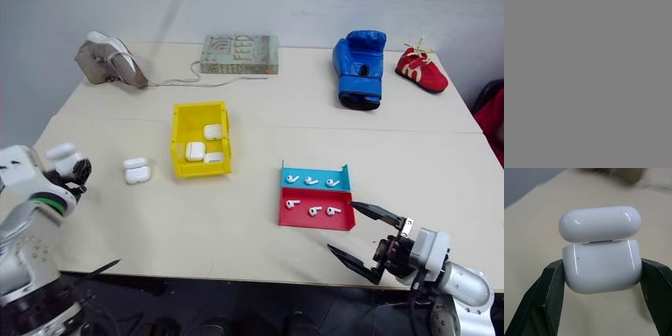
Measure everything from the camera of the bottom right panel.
Depth reading at the glossy white case @ (x=601, y=270)? Use m. Round it. Leave out the unit.

0.08

I want to know how far the spot at pixel (x=543, y=318) is from the camera. Use m. Round it. Leave out the unit.

0.06

Let me know the depth of the spot at pixel (x=664, y=294). Use m. Round it. Leave out the unit.

0.06

